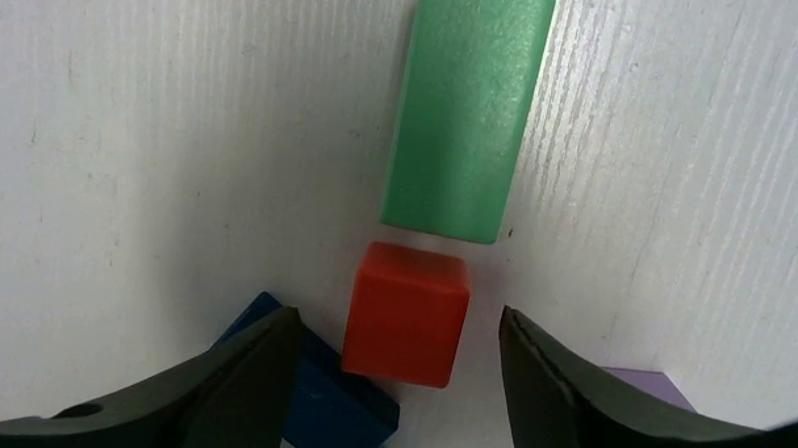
The z-distance from the camera to the green brick @ (480, 29) is 11.2 cm.
The camera sees the blue brick @ (339, 417) at a depth of 16.0 cm.
The side of the gripper that the green brick @ (480, 29) is on is the right.
The gap from the gripper tips to the red-orange cube @ (410, 301) is around 1.9 cm.
The left/right displacement of the blue brick @ (339, 417) relative to the tool tip is 1.9 cm left.
